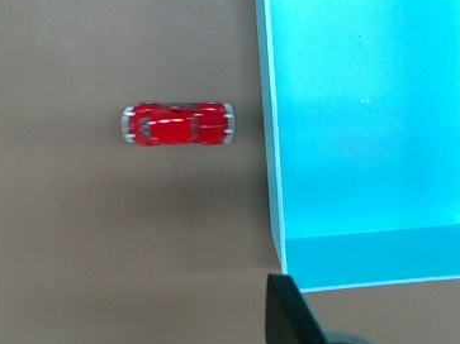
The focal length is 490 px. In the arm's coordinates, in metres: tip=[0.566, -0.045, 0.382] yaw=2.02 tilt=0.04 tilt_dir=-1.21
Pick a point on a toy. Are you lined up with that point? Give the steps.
Toy: at (151, 124)
Going straight down, the gripper lands at: (158, 127)
Offset right in the image ~ -0.007 m
Offset up in the image ~ 0.003 m
Image right, in the arm's axes = (cos(yaw), sin(yaw)) = (cos(2.02), sin(2.02)) = (-0.434, 0.901)
Image up, in the arm's axes = (-sin(yaw), cos(yaw)) = (-0.901, -0.434)
Move = offset right * image right + offset up * image up = -0.007 * (-0.434, 0.901) + 0.003 * (-0.901, -0.434) = (0.000, -0.008) m
Target = tip + move = (0.566, -0.045) + (0.000, -0.008) = (0.566, -0.053) m
Distance to move = sqrt(0.000**2 + (-0.008)**2) = 0.008 m
Lined up (within 0.02 m)? 0.008 < 0.02, so yes
